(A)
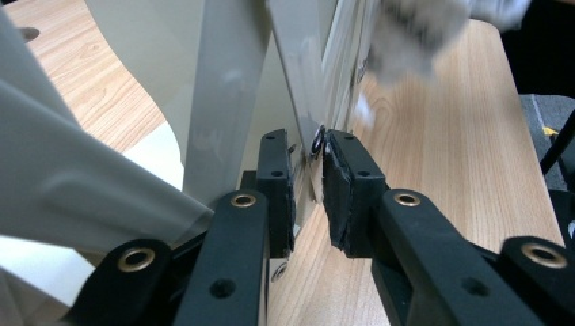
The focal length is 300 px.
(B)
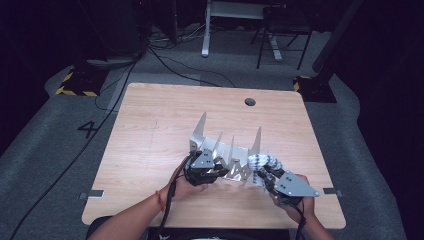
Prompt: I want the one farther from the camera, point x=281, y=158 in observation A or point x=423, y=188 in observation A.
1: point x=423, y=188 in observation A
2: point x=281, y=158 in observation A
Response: 1

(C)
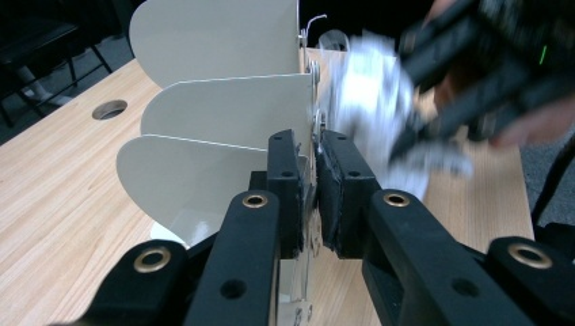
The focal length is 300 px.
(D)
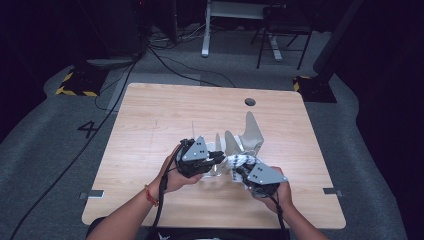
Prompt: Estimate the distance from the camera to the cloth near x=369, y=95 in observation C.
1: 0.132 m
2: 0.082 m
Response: 1

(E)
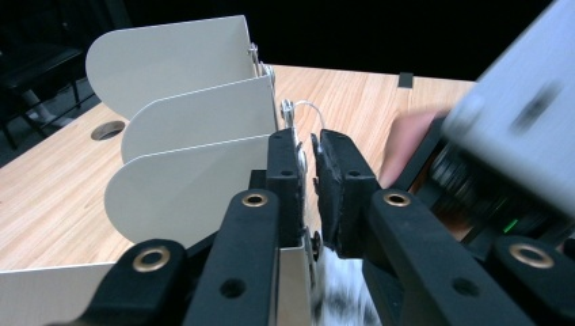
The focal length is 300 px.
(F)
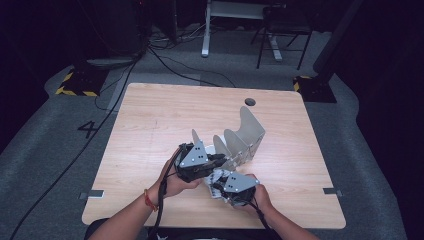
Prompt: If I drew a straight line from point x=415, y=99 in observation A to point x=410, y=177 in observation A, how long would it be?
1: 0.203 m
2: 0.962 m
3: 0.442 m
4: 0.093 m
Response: 4

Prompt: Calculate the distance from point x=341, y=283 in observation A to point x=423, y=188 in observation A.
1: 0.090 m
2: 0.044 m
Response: 1

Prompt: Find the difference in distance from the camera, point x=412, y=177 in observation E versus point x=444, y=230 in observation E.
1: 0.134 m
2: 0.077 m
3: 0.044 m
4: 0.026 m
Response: 2

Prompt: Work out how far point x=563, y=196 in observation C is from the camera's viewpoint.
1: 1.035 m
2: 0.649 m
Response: 1

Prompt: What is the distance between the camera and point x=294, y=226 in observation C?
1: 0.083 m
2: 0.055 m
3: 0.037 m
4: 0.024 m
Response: 1

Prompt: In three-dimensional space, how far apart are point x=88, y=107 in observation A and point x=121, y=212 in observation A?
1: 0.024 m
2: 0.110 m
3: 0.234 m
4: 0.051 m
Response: 3

